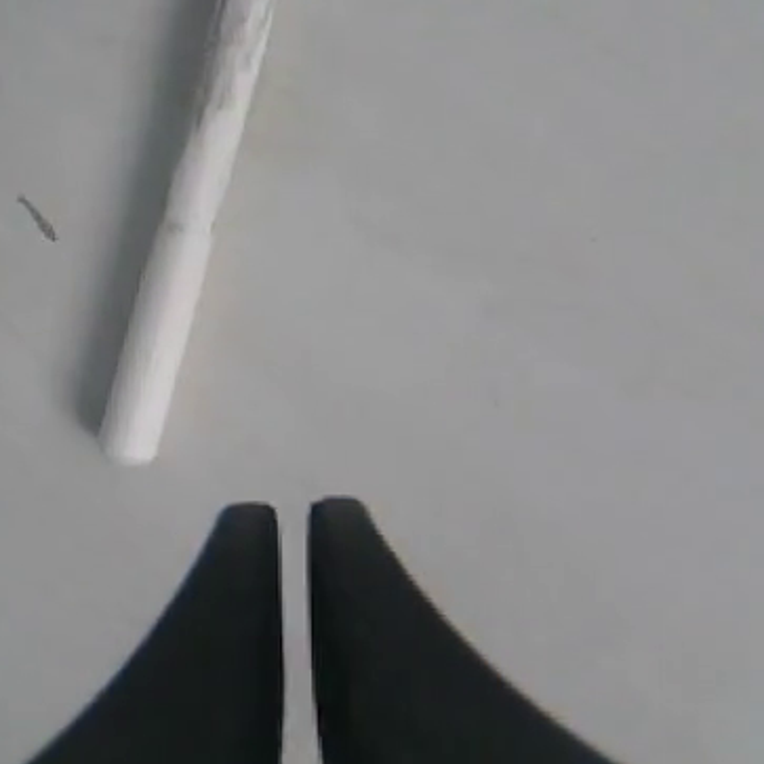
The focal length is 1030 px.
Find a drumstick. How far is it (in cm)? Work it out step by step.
Location: (196, 190)
Edge pixels: (187, 136), (236, 149)
Size in the image = √((236 − 187)² + (149 − 136)²) = 51 px
Actual size ≈ 1.2 cm
Depth = focal length × actual size / size in the image = 1030 × 1.2 / 51 = 24.2 cm
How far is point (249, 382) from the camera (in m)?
0.245
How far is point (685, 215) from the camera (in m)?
0.231
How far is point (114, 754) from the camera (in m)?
0.070
